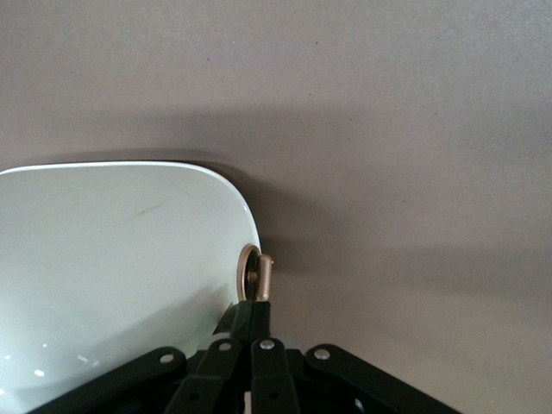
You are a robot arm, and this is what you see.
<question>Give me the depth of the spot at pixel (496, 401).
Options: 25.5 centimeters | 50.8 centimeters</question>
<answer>25.5 centimeters</answer>
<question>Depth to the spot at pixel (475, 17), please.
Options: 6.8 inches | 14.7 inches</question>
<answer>6.8 inches</answer>
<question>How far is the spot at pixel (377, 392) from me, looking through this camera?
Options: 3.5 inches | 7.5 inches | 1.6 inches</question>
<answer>3.5 inches</answer>
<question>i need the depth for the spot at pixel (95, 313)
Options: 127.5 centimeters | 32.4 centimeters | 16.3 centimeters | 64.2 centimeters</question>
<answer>16.3 centimeters</answer>
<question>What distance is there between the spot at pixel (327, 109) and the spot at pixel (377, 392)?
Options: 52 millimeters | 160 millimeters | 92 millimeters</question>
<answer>160 millimeters</answer>
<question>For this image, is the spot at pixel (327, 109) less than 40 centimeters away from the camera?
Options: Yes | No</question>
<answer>Yes</answer>
